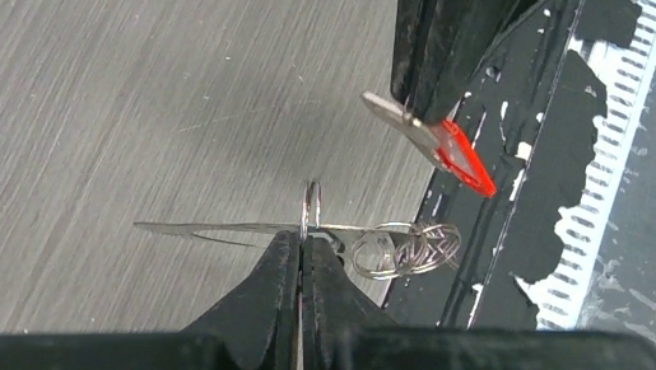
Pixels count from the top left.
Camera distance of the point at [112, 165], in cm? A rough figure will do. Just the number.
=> 39
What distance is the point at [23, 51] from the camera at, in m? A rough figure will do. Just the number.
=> 0.40
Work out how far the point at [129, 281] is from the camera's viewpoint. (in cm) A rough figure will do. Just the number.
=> 38
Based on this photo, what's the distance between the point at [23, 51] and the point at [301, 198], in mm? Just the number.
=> 237
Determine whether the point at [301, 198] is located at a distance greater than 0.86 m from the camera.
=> nope
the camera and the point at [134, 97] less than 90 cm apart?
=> yep
